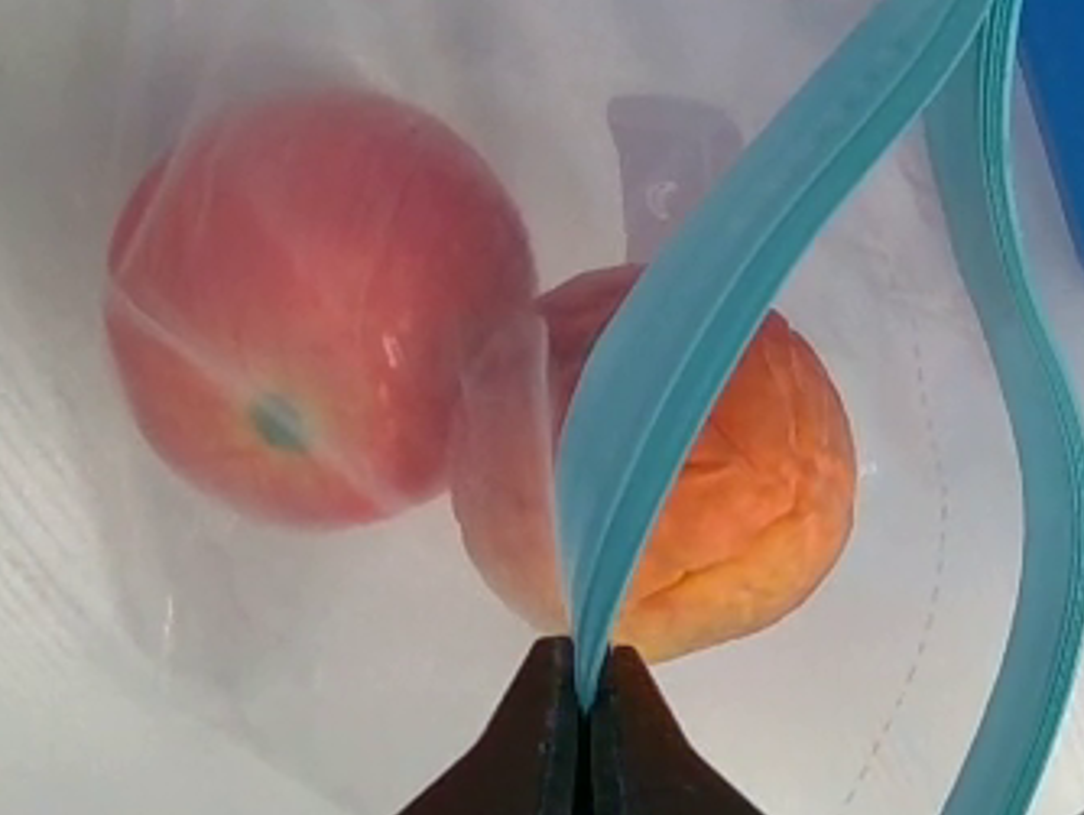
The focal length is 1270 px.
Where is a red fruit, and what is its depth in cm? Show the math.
Location: (322, 254)
Opposite edges: (214, 493), (398, 102)
Size in pixels = √((398 − 214)² + (493 − 102)²) = 432 px
True size ≈ 7.8 cm
Distance = focal length × true size ÷ size in pixels = 1270 × 7.8 ÷ 432 = 22.9 cm
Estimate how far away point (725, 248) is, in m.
0.125
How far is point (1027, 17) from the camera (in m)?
0.308
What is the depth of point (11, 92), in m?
0.253
